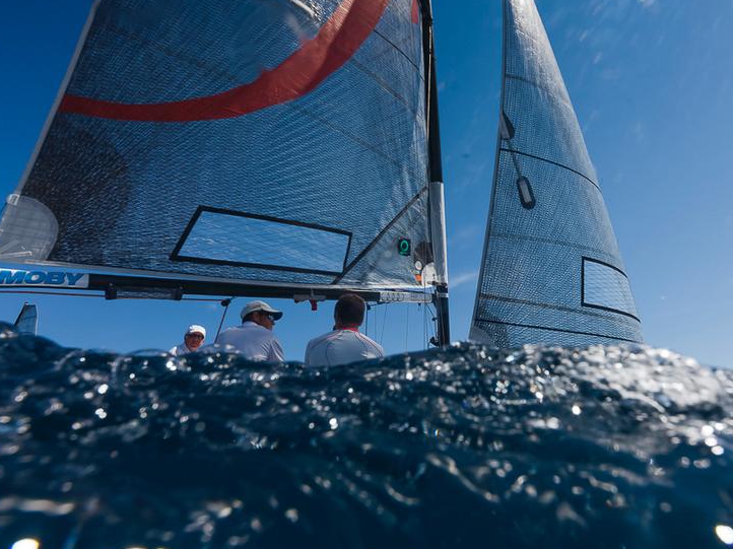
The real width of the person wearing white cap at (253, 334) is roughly 0.49 metres.
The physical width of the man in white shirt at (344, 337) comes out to 0.39 metres.
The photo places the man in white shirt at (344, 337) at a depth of 2.76 metres.
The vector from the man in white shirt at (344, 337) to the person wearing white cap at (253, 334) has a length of 0.71 metres.
